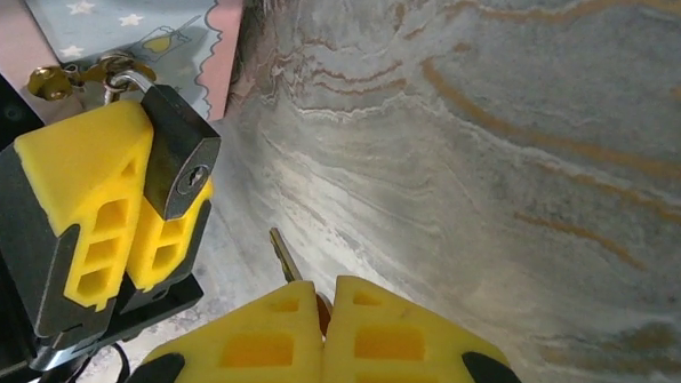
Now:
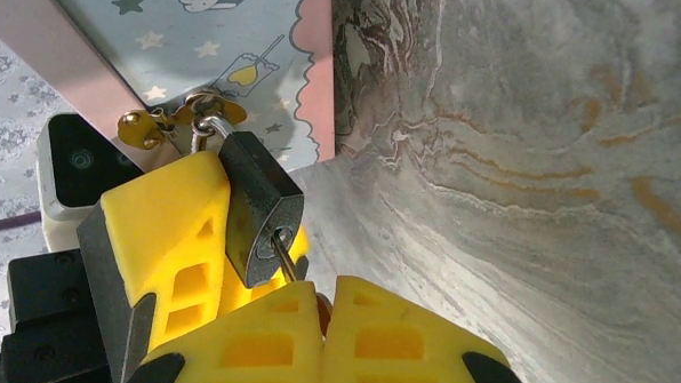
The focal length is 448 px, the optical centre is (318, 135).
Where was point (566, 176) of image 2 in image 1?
[386, 72]
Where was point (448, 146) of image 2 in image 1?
[311, 70]
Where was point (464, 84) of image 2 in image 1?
[321, 9]
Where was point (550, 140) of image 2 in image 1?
[376, 44]
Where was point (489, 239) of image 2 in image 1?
[341, 146]
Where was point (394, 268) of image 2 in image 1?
[274, 203]
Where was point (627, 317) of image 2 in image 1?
[424, 176]
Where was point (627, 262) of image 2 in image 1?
[422, 131]
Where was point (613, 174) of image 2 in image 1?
[413, 61]
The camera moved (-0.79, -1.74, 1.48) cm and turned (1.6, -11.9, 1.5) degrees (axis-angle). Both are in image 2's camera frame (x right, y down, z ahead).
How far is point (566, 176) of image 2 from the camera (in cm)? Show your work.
Same point in image 1: (386, 72)
Lens distortion: small
With the camera's turn undone = (386, 72) rotated by (-1.6, 11.9, -1.5) degrees = (484, 79)
Parallax in y = 79 - 176 = -97 px
Pixels from centre = 79 - 135 = -56 px
Depth = (focal length * move down - pixels from centre * move ahead) / parallax = (448 * (-1.74) - (-56) * 1.48) / (-97) = (-779.52 - (-82.88)) / (-97) = -696.64 / (-97) = 7.2 cm
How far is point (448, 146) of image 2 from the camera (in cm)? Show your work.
Same point in image 1: (311, 70)
Lens distortion: small
With the camera's turn undone = (311, 70) rotated by (-1.6, 11.9, -1.5) degrees = (403, 81)
Parallax in y = 81 - 146 = -65 px
Pixels from centre = 81 - 135 = -54 px
Depth = (focal length * move down - pixels from centre * move ahead) / parallax = (448 * (-1.74) - (-54) * 1.48) / (-65) = (-779.52 - (-79.92)) / (-65) = -699.6 / (-65) = 10.8 cm
